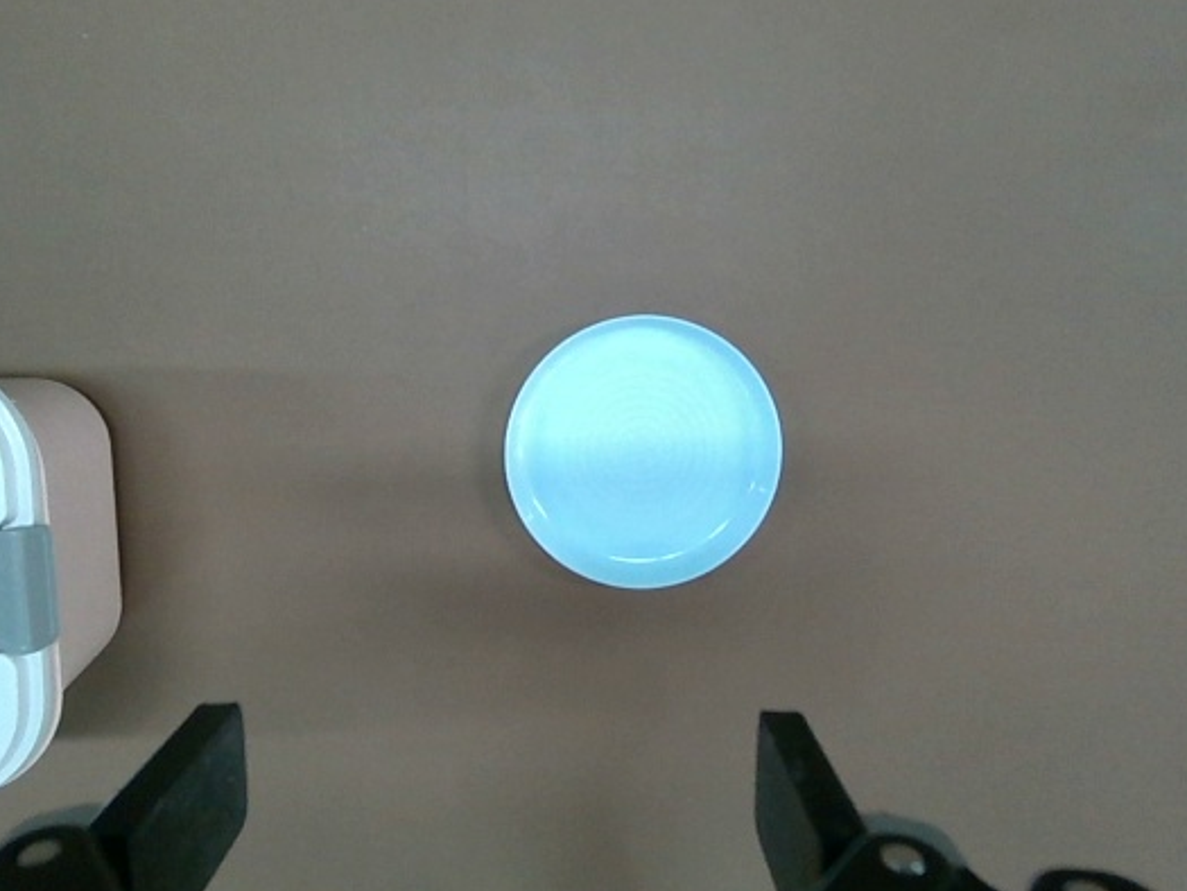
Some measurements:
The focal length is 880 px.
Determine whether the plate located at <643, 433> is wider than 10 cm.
Yes.
